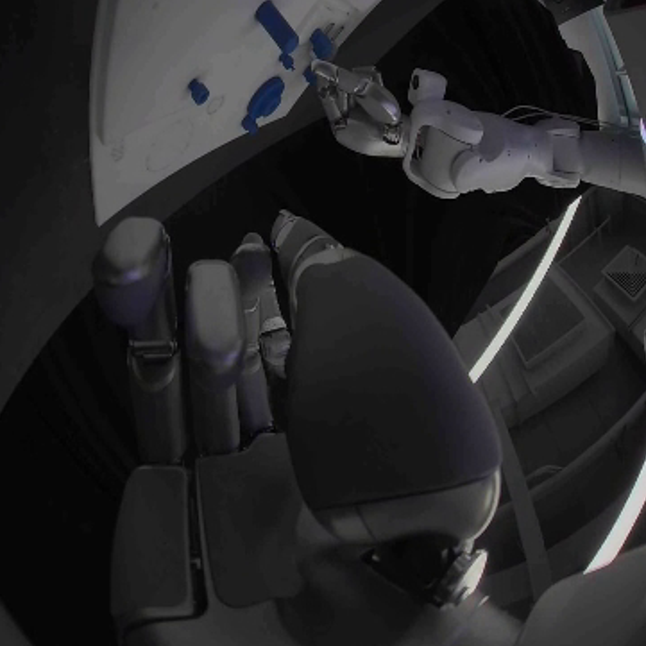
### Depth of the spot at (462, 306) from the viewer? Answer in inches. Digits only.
45.8

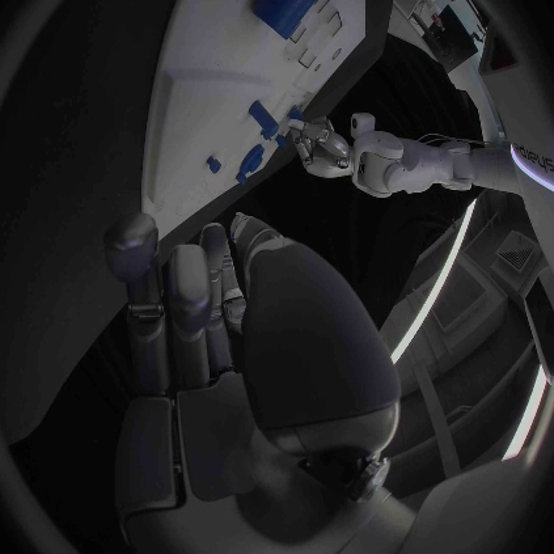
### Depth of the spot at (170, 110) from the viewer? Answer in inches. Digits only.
3.5

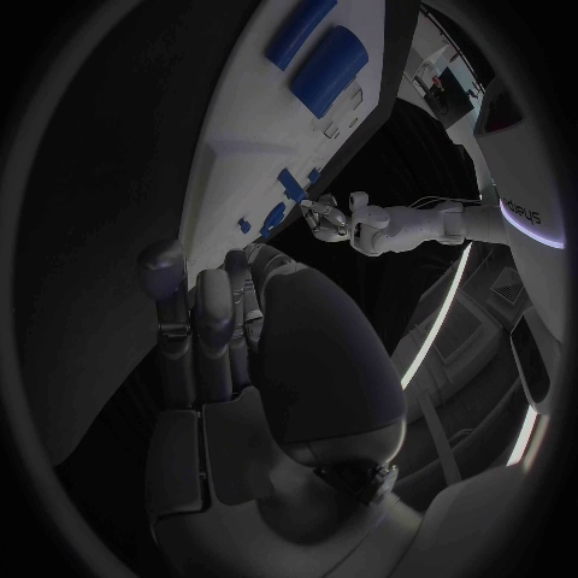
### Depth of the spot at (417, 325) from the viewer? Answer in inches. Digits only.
79.2

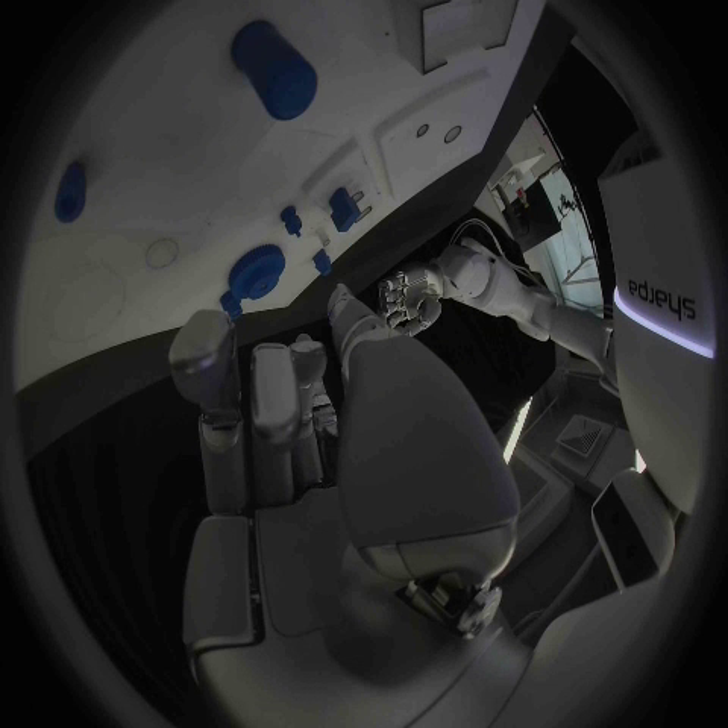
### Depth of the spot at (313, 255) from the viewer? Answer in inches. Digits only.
9.6

